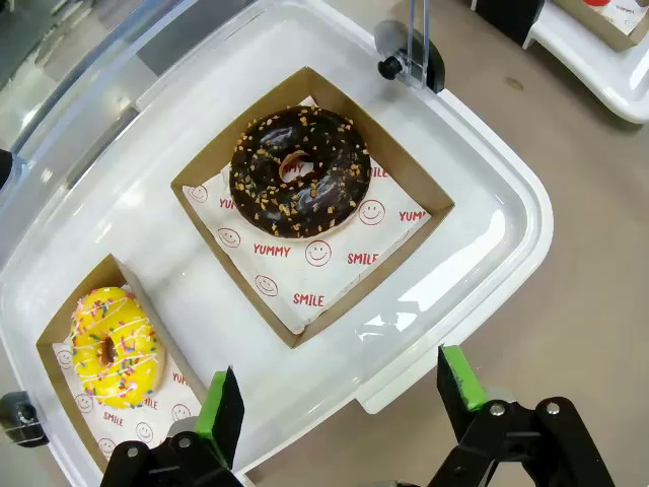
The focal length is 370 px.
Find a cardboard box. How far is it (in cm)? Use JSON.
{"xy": [305, 83], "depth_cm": 24.5}
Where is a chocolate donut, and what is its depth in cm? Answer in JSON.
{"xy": [305, 207], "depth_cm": 21.2}
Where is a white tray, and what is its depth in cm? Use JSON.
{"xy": [123, 210], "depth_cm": 28.0}
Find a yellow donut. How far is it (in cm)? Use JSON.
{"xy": [118, 354], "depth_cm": 22.5}
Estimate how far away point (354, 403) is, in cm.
23.2
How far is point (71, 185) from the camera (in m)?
0.28
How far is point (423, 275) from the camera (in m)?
0.23
